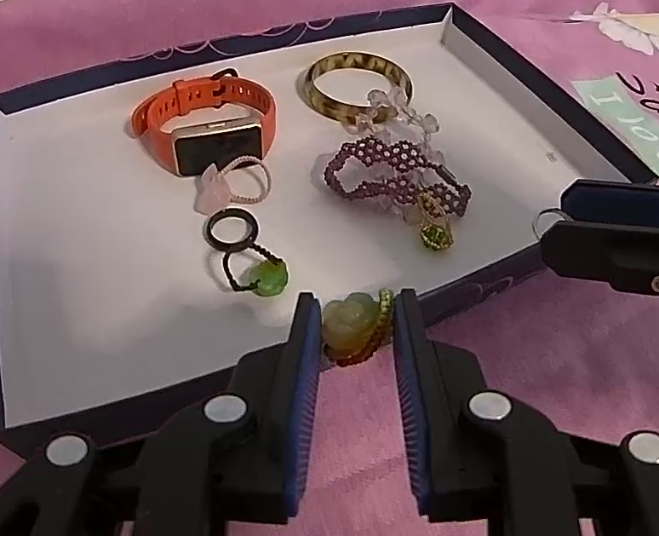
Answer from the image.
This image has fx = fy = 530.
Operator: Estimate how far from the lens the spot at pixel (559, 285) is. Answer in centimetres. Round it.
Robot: 22 centimeters
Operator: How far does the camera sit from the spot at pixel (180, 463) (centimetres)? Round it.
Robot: 7 centimeters
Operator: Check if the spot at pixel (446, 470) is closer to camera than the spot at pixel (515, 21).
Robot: yes
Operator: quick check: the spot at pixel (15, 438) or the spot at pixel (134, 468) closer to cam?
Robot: the spot at pixel (134, 468)
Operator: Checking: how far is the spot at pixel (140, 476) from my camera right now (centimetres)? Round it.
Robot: 8 centimeters
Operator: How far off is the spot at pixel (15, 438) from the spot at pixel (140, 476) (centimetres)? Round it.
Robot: 9 centimeters
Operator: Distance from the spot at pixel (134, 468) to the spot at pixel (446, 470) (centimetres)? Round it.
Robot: 5 centimeters
